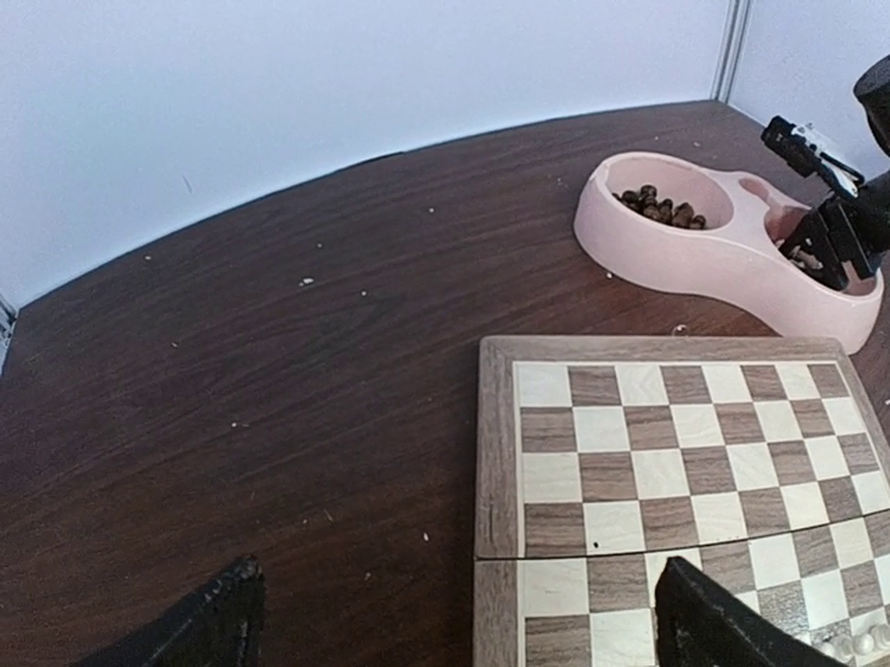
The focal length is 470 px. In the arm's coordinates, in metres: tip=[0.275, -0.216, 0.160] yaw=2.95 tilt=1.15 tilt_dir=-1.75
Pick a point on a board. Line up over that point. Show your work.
Board: at (730, 455)
Where the gripper would land: (471, 642)
Offset right in the image ≈ 0.152 m
Offset up in the image ≈ 0.089 m
Image right, in the arm's axes = (cos(yaw), sin(yaw)) = (cos(2.95), sin(2.95)) = (-0.982, 0.190)
Image up, in the arm's axes = (-sin(yaw), cos(yaw)) = (-0.190, -0.982)
Move = offset right × image right + offset up × image up = 0.152 × (-0.982, 0.190) + 0.089 × (-0.190, -0.982) = (-0.166, -0.059) m
New position = tip + move = (0.275, -0.216) + (-0.166, -0.059) = (0.109, -0.275) m
Distance to move = √((-0.166)² + (-0.059)²) = 0.176 m
Already lined up (within 0.02 m)? 0.176 ≥ 0.02, so no
